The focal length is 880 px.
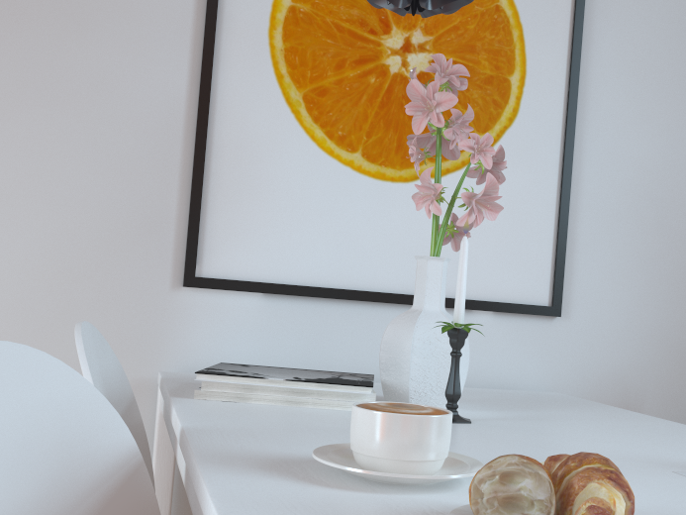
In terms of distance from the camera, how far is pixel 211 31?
5.61 ft

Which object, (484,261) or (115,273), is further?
(484,261)

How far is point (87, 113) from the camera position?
1666 mm

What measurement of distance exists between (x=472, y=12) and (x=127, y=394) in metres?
1.04

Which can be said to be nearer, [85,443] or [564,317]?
[85,443]

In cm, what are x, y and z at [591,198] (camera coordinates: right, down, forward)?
(55, -13, 191)

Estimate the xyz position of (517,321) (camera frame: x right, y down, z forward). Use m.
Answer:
(0.37, 0.14, 1.86)

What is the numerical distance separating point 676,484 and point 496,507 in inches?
13.7

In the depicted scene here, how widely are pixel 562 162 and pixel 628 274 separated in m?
0.29

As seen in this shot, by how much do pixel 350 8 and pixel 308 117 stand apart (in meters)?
0.24

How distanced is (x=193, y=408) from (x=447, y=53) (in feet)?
3.28

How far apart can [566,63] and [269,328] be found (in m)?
0.86

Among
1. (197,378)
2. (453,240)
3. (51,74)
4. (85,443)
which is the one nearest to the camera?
(85,443)

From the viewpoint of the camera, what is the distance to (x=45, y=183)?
5.39 feet

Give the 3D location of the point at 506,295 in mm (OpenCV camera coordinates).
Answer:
(347, 81, 1849)

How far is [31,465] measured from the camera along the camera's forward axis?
0.81 m

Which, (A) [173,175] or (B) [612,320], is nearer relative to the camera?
(A) [173,175]

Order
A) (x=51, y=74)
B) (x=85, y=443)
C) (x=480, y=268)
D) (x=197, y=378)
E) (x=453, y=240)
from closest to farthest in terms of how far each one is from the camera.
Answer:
1. (x=85, y=443)
2. (x=197, y=378)
3. (x=453, y=240)
4. (x=51, y=74)
5. (x=480, y=268)

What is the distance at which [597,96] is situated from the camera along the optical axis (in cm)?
192

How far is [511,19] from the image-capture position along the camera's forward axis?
1868mm

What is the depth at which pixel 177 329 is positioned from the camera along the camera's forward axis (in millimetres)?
1694

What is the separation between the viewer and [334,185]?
1.77m

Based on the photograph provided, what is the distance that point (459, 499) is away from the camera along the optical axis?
0.73 m
